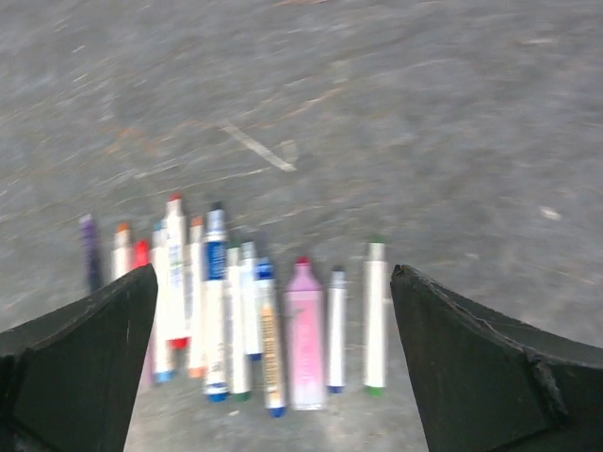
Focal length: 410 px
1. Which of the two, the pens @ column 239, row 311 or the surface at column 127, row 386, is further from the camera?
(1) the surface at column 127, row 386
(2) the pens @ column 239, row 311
2
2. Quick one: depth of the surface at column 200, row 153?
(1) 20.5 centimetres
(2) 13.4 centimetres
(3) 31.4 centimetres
3
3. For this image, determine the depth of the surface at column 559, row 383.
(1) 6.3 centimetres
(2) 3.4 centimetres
1
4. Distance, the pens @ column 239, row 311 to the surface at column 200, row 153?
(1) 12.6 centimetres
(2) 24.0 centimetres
1
